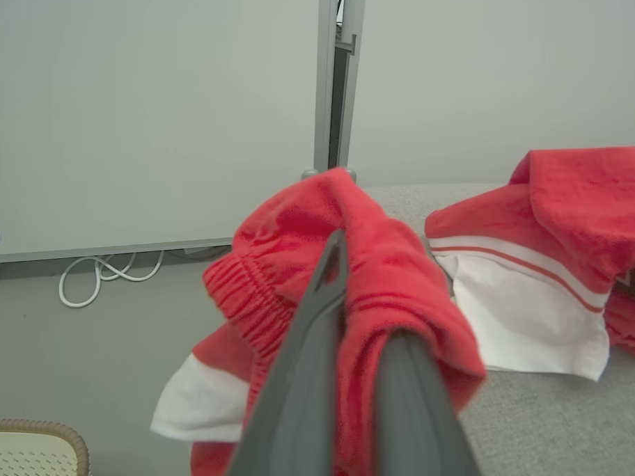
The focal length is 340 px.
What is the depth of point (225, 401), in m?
0.13
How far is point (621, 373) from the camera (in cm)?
21.5
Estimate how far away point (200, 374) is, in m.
0.13
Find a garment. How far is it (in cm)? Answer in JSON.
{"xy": [591, 220], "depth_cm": 17.1}
